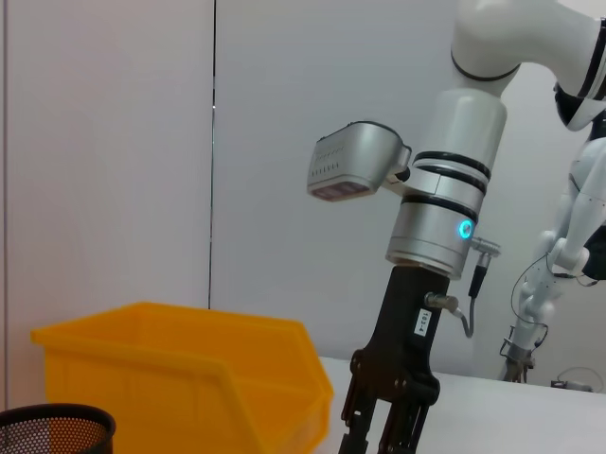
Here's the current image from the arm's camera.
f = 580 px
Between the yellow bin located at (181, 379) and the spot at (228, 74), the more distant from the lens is the spot at (228, 74).
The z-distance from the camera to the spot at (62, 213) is 58.3 cm.
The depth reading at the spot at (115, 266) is 67.5 cm.
